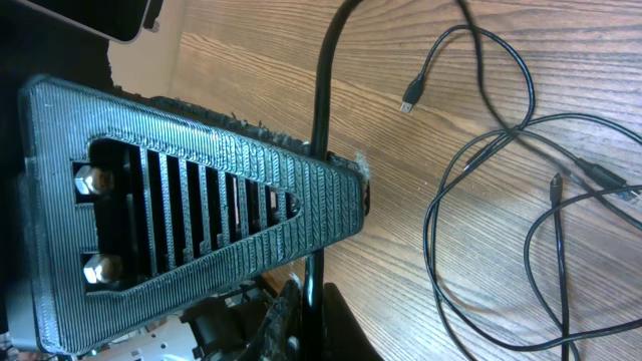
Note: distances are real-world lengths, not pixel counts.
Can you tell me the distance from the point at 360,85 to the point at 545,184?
25.0 cm

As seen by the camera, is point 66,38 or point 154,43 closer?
point 66,38

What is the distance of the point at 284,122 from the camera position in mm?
548

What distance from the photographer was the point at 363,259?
0.447 metres

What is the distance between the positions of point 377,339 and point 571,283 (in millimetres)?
236

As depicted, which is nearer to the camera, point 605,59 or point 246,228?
point 246,228

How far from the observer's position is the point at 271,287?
557 mm

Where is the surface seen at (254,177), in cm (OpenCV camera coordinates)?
(-1.5, 0.0, 7.5)

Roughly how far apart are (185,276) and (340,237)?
3.8cm

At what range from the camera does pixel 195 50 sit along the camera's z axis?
740 mm

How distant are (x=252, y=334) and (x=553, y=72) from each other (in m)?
0.495

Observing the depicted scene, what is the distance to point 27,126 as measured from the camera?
0.070 metres

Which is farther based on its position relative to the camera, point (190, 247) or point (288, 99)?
point (288, 99)

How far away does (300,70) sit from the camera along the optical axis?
1.717 feet

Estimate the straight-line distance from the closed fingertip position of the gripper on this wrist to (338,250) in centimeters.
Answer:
38.8

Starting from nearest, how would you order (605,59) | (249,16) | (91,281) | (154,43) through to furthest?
(91,281) < (605,59) < (249,16) < (154,43)

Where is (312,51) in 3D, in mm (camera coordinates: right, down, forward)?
(-8, -199, 507)

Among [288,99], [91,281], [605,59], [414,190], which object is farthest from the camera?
[288,99]

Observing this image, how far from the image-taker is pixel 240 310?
49.5 cm

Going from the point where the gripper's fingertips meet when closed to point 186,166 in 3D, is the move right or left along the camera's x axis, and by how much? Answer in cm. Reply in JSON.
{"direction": "left", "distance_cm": 3.2}

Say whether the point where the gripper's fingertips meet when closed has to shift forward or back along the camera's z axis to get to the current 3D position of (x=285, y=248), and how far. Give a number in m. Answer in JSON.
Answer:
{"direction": "back", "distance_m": 0.018}

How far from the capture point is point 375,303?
43.5 cm

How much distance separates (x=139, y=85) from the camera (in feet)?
2.560

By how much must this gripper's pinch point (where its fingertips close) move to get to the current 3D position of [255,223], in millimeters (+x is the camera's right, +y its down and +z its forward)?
(-15, -24, -16)

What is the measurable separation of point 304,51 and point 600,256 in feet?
1.474

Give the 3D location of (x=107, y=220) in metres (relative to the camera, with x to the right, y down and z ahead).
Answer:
(-0.050, 0.010, 0.077)

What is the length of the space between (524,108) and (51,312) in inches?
14.92
